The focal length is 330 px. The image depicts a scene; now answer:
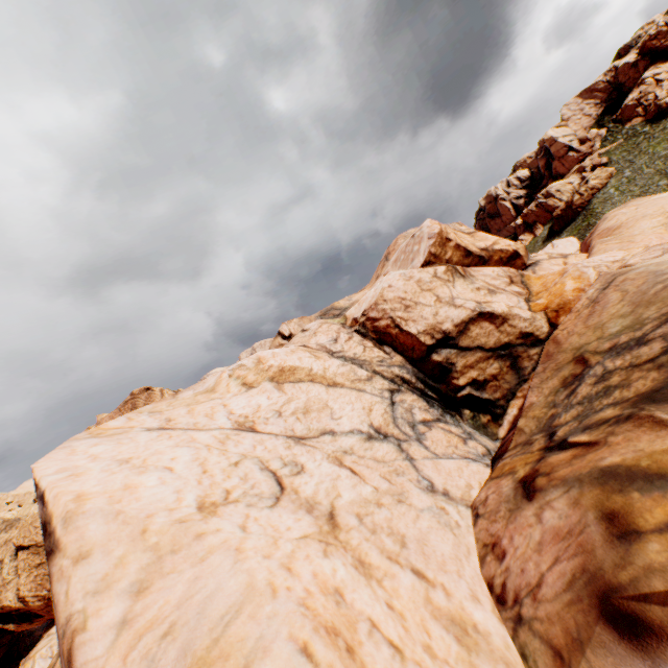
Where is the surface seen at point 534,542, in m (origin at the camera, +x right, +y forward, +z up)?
(3.63, 6.03, -3.76)

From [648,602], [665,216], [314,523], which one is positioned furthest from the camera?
[665,216]

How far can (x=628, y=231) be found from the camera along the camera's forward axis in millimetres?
19109

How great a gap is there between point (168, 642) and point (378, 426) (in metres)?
8.73

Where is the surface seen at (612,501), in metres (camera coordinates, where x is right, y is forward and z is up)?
(4.30, 5.16, -2.59)

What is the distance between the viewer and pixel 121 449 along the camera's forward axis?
8.22 meters

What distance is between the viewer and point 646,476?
5074mm

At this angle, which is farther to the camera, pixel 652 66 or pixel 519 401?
pixel 652 66

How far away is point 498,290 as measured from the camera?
16.1 m

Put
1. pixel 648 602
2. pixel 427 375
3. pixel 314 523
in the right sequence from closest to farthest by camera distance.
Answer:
pixel 648 602
pixel 314 523
pixel 427 375

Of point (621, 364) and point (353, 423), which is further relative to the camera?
point (353, 423)

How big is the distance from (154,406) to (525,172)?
92779 mm

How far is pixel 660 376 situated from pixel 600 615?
507 cm

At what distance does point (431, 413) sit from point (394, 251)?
51.8 feet

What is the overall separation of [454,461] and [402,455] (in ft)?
5.64

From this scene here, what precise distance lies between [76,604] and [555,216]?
2930 inches

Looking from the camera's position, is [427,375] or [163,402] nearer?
[163,402]

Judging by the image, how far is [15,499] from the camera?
247ft

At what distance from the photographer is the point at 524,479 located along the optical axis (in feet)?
24.4

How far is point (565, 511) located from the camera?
18.9 ft

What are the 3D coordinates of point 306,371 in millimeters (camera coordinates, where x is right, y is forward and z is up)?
(-1133, 13688, -1518)

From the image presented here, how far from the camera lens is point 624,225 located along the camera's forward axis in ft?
65.0

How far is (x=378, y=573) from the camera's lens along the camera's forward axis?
6.12 m
